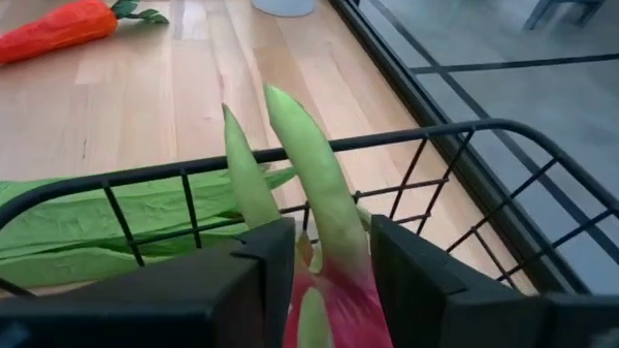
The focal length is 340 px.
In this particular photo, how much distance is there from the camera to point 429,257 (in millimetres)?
73

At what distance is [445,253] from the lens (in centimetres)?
7.6

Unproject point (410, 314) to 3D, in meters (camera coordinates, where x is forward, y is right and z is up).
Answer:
(0.071, 0.022, -0.030)

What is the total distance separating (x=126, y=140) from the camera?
0.953 feet

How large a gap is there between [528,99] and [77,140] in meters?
2.38

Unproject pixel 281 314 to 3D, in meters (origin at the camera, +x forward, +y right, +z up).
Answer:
(0.082, -0.007, -0.035)

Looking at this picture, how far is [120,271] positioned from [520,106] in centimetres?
227.3

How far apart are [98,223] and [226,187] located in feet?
0.26

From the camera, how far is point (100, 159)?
0.899 ft

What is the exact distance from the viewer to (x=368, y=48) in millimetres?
441

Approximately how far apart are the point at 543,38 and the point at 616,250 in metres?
2.07

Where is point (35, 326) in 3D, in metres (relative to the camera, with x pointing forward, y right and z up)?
(0.034, -0.029, -0.016)

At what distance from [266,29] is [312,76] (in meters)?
0.12

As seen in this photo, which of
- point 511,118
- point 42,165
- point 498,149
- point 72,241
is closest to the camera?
point 72,241

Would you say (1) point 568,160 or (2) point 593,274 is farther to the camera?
(2) point 593,274

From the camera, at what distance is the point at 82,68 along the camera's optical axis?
0.35 meters

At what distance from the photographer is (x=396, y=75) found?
38.7 cm

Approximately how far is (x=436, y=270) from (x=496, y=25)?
10.998ft

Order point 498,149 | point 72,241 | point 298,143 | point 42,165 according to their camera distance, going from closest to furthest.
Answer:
point 298,143
point 72,241
point 42,165
point 498,149

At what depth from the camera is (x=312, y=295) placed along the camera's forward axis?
4.34 inches

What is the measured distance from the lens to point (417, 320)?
0.07 meters

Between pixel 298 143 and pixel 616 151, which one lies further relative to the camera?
pixel 616 151

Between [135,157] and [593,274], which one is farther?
[593,274]
